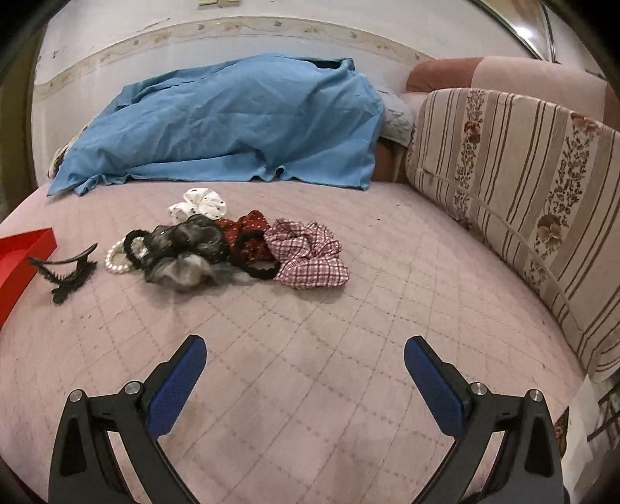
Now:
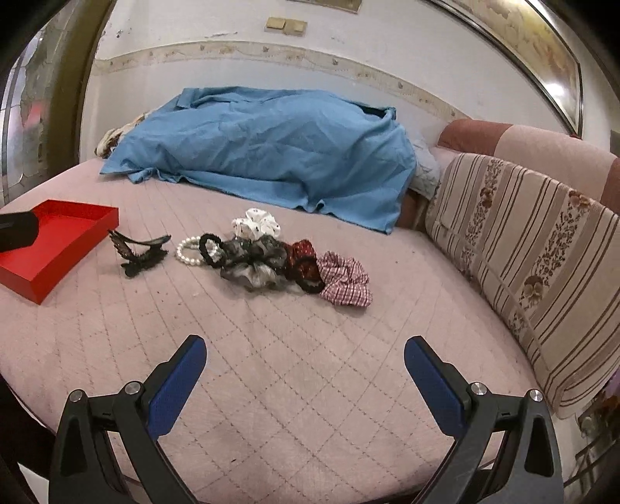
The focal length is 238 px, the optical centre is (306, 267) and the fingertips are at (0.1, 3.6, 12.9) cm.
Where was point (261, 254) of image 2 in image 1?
[187, 242]
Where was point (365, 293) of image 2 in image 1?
[338, 267]
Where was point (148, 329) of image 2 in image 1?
[67, 368]
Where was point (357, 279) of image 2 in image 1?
[323, 249]
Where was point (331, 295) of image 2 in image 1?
[288, 279]
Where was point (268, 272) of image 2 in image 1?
[197, 263]
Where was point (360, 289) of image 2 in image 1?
[328, 263]
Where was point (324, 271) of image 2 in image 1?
[275, 247]
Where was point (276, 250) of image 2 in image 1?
[205, 232]
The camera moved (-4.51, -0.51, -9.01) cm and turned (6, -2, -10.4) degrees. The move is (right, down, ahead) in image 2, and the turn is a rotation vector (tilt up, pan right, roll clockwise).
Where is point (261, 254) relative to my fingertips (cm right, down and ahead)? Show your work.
In image 1: (187, 242)
Lens distortion: too large to triangulate
Estimated depth ≈ 30.3 cm
Right of the camera = (x - centre x) · depth / focal length = (261 - 306) · 30.3 / 238 = -5.7 cm
Down from the camera = (y - centre y) · depth / focal length = (254 - 267) · 30.3 / 238 = -1.7 cm
From the fingertips = (right, down, depth) - fingertips = (-5.7, -1.7, 30.3) - (0.1, 3.6, 12.9) = (-5.8, -5.3, 17.4) cm
Between the fingers? no
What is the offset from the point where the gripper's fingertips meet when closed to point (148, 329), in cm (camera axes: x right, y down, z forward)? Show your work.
In image 1: (67, 368)
Lens distortion: too large to triangulate
Estimated depth ≈ 19.6 cm
Right of the camera ≈ -16.0 cm
Down from the camera ≈ 6.3 cm
From the fingertips = (right, down, depth) - fingertips = (-16.0, 6.3, 19.6) - (0.1, 3.6, 12.9) = (-16.1, 2.7, 6.7) cm
Between the fingers? no
